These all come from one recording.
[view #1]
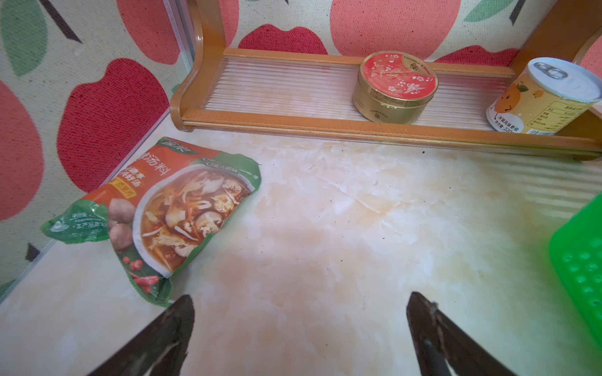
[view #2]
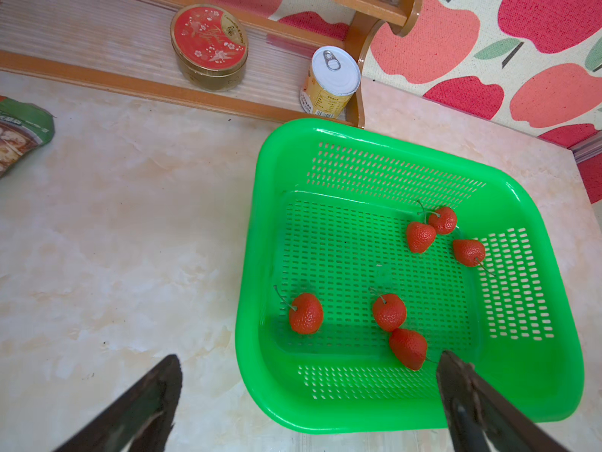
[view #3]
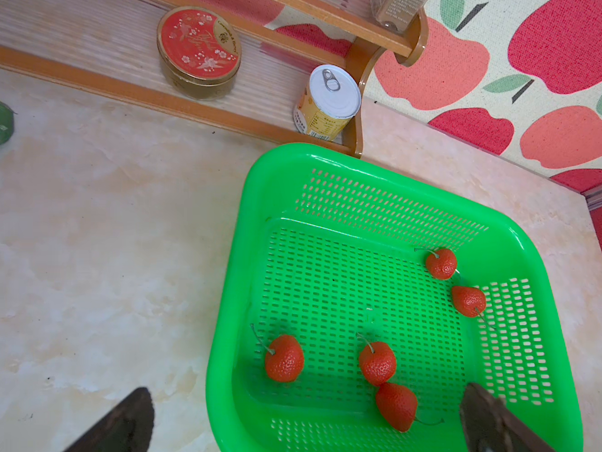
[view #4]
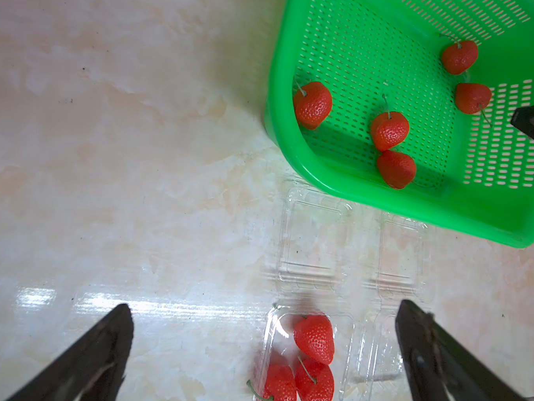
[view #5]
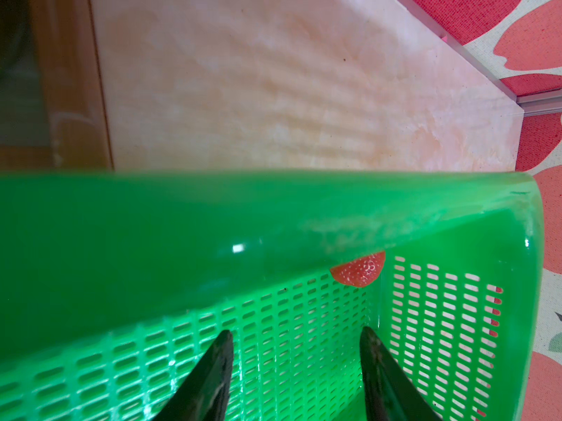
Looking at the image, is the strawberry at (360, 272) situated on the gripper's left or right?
Right.
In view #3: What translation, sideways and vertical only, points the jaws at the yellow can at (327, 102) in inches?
1.2 inches to the right and 1.9 inches up.
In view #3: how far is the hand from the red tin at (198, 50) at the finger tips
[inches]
15.2 inches.
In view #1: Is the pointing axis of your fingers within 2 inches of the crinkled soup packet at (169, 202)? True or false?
False.
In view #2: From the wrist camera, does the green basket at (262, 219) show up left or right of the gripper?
Left.
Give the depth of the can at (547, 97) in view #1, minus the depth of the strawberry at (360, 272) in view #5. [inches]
3.0 inches.
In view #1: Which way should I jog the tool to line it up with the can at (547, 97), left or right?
Right.
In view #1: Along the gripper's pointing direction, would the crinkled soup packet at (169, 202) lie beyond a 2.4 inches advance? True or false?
True.
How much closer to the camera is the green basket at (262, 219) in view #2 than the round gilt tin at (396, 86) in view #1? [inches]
1.3 inches.
